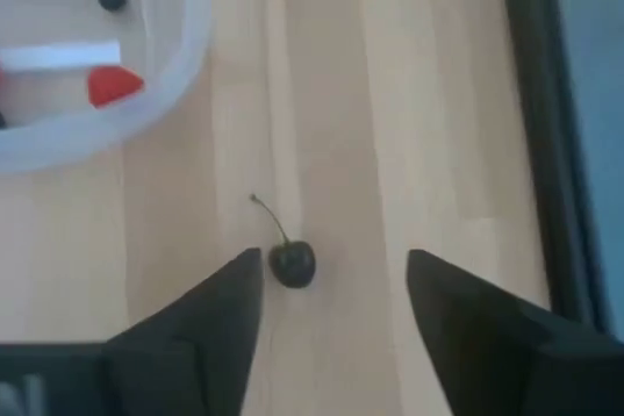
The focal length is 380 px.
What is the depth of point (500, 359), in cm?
6.4
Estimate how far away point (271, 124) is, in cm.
21.9
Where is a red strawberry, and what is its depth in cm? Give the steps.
Pixel: (115, 81)
Opposite edges: (88, 91), (131, 73)
Size in the image = √((131 − 88)² + (91 − 73)²) = 47 px
True size ≈ 2.3 cm
Depth = focal length × true size ÷ size in the image = 380 × 2.3 ÷ 47 = 18.6 cm
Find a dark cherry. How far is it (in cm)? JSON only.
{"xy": [291, 257], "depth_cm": 19.9}
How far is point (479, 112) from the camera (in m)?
0.240
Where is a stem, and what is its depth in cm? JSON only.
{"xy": [255, 199], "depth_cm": 21.2}
